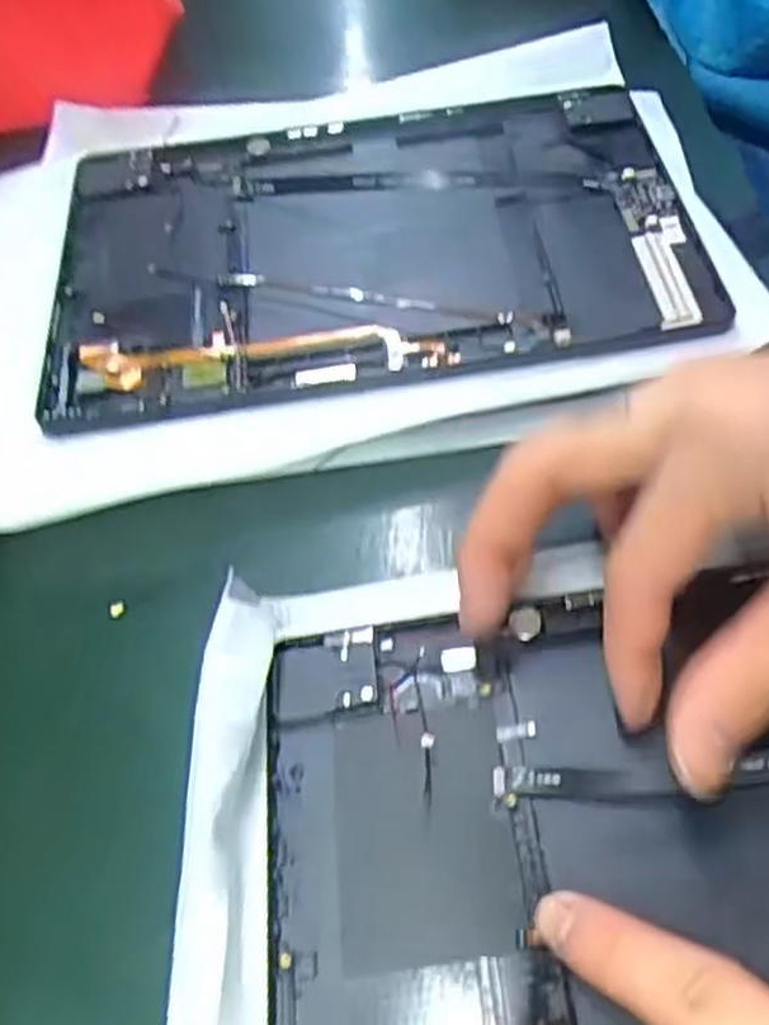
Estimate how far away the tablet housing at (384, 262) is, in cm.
34.1
